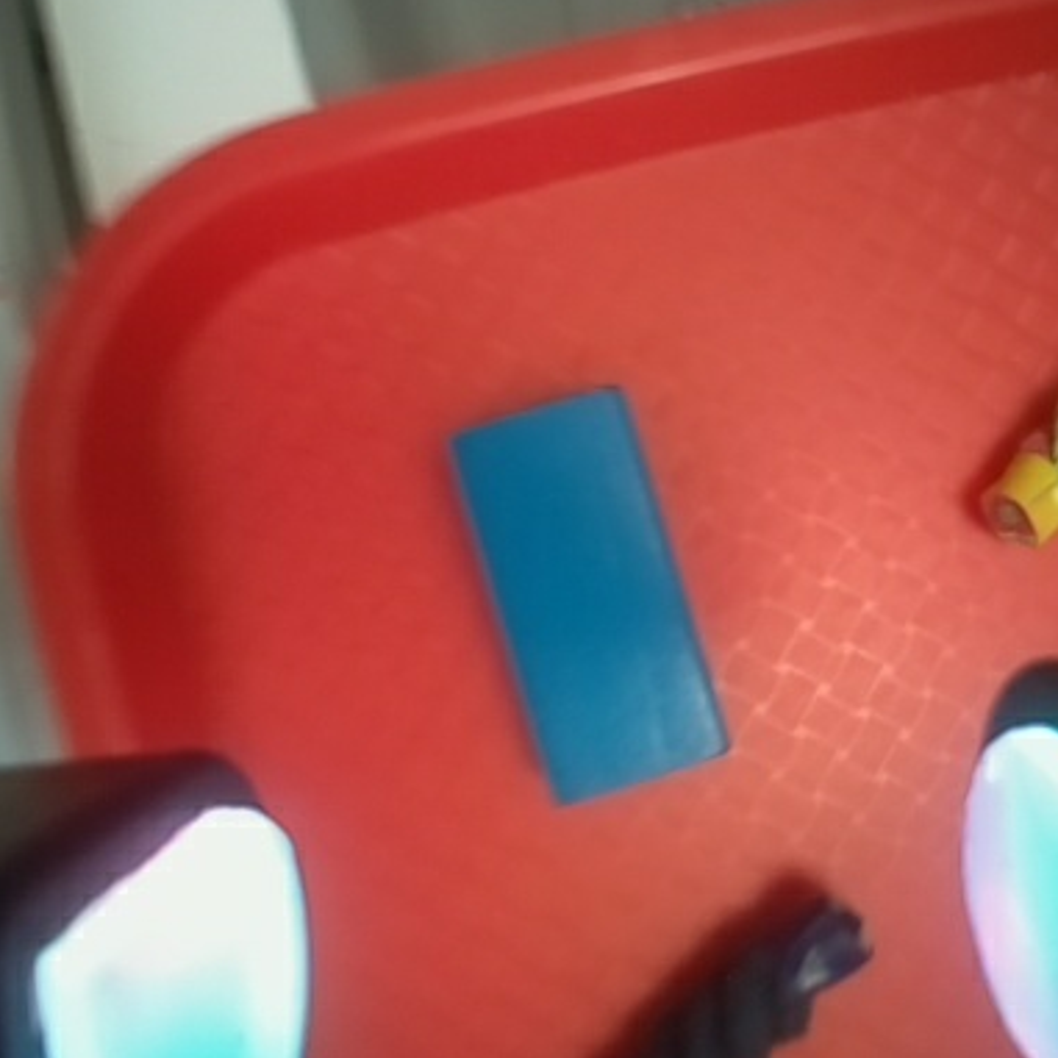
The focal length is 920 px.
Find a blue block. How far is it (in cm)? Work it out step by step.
Position in the image: (556, 487)
Edges: (532, 412), (643, 779)
Size in the image = sqrt((643 - 532)^2 + (779 - 412)^2) = 383 px
Actual size ≈ 5.9 cm
Depth = focal length * actual size / size in the image = 920 * 5.9 / 383 = 14.2 cm
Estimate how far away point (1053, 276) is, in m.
0.167
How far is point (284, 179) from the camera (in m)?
0.146
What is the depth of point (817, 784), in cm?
15.6
